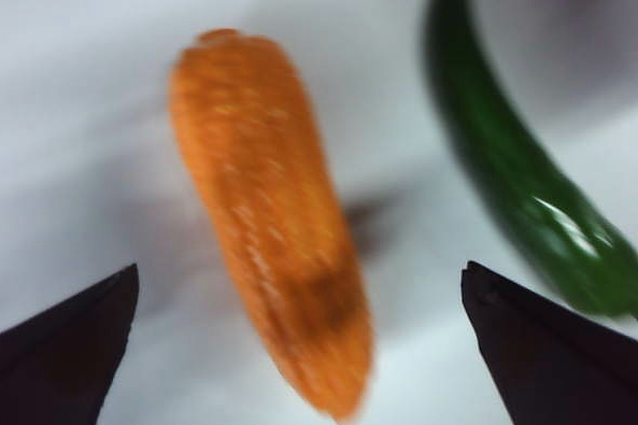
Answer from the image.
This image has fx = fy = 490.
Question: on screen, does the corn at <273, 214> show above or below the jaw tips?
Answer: above

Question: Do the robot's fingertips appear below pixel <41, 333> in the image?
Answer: no

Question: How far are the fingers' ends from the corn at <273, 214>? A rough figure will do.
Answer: approx. 2 cm

